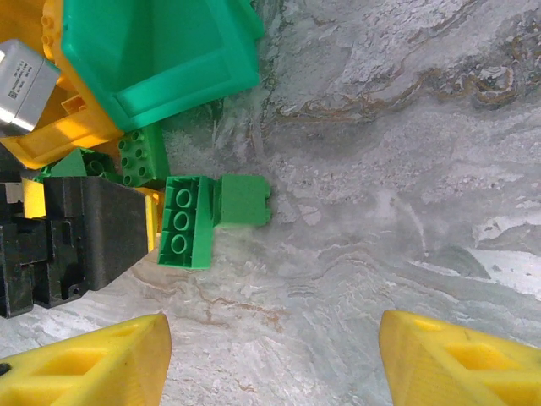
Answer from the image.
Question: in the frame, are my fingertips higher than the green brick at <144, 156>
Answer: No.

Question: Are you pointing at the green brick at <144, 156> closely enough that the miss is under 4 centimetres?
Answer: No.

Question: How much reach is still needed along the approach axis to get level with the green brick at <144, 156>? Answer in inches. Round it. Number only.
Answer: 7

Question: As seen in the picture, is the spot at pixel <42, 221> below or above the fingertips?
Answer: Above.

